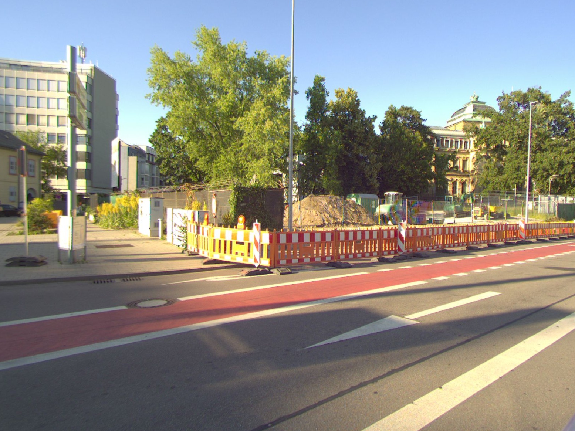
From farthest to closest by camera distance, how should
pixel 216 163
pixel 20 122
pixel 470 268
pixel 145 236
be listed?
pixel 20 122 → pixel 216 163 → pixel 145 236 → pixel 470 268

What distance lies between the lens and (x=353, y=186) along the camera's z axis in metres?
49.6

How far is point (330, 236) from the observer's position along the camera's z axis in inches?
433

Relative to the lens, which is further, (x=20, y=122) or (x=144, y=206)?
(x=20, y=122)

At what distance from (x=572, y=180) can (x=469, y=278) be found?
2605 inches

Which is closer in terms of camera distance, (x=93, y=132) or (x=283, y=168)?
(x=283, y=168)

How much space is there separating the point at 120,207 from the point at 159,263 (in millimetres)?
16604

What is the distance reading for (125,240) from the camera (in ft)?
51.7

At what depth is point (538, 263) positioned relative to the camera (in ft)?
35.2

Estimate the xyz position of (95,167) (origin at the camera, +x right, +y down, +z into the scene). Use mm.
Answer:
(-38275, -9233, 75755)

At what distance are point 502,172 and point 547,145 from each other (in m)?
11.7

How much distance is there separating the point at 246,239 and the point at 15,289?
5064 mm

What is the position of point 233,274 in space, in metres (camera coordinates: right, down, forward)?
(-1.36, 1.41, 9.33)

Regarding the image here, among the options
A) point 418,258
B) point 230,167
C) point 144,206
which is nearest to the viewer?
point 418,258

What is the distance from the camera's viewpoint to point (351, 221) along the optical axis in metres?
24.5

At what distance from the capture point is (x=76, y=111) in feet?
30.4

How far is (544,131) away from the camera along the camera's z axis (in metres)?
61.9

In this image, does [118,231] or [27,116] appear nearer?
[118,231]

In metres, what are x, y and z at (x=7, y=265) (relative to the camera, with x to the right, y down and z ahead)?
(-7.11, 1.23, 9.75)

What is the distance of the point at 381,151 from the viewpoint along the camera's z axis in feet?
175

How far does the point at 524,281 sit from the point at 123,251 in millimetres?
11686

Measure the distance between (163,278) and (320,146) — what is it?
40.7m

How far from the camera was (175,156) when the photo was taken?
50.6 m
